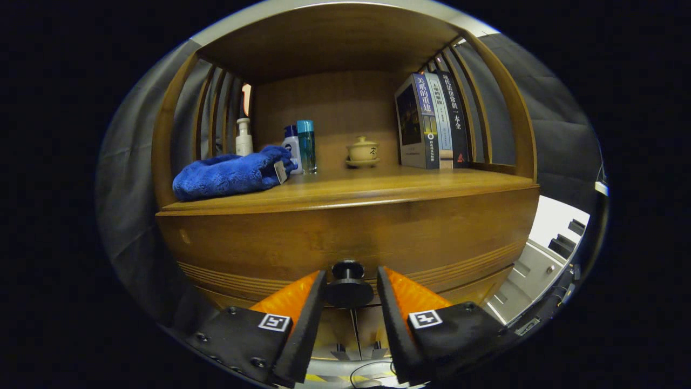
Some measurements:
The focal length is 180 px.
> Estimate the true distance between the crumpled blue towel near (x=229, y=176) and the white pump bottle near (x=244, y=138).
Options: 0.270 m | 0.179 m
0.270 m
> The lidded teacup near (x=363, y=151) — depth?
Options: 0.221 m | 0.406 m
0.406 m
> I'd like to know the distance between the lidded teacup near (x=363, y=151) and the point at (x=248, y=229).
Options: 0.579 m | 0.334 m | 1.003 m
0.334 m
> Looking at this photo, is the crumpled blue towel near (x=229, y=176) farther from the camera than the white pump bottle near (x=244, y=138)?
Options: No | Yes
No
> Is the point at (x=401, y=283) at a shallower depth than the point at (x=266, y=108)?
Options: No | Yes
Yes
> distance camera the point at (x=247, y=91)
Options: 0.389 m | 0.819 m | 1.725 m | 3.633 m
0.389 m
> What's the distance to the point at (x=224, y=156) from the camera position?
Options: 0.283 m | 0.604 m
0.283 m
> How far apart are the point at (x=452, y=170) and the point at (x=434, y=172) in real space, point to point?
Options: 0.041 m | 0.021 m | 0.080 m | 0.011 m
0.041 m
